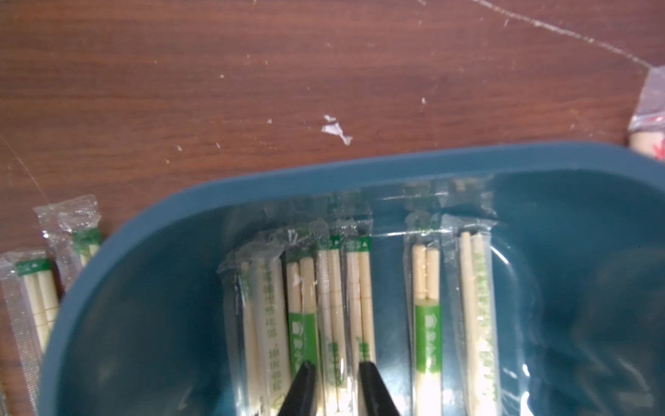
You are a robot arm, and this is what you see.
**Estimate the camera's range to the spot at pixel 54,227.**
Around 12.0 cm.

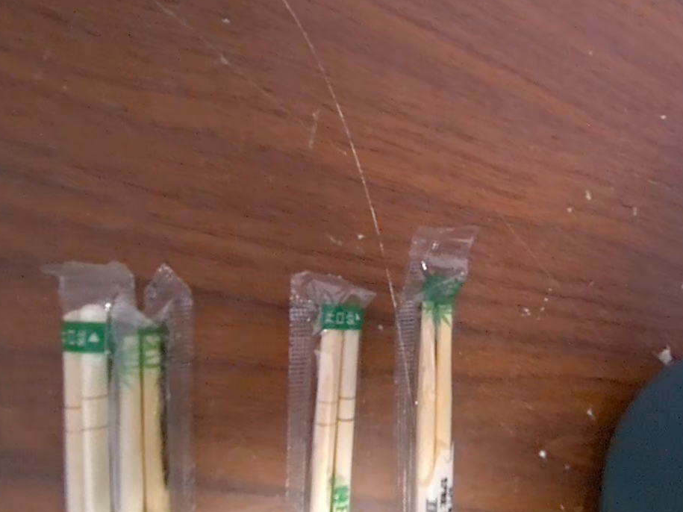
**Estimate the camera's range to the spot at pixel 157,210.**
Around 12.4 cm.

